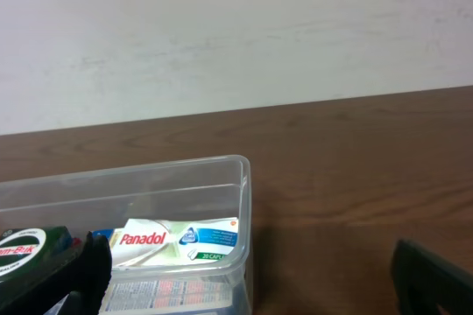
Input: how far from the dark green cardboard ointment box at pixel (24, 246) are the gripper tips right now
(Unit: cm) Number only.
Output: 27.5
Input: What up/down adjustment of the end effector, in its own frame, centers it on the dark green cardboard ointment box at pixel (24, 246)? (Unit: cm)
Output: 11.5 down
